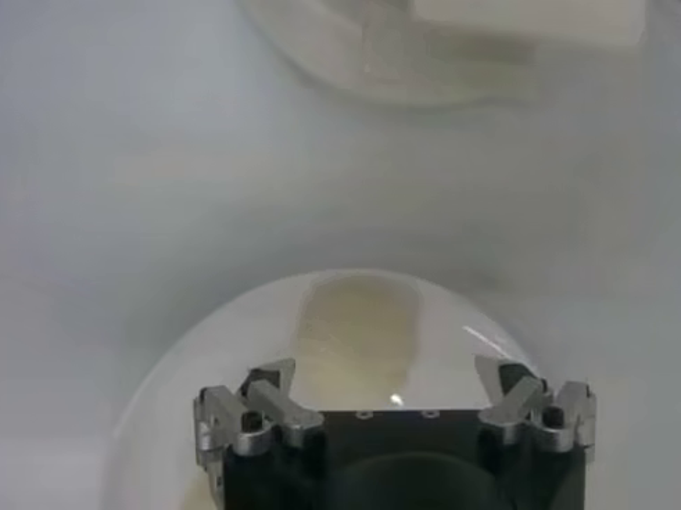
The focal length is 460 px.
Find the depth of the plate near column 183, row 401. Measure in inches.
12.3 in

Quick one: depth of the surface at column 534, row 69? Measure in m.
0.342 m

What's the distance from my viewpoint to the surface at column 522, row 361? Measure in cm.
32.7 cm

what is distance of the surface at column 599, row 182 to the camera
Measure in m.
0.342 m

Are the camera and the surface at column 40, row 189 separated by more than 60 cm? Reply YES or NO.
NO

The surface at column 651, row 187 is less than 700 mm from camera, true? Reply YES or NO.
YES

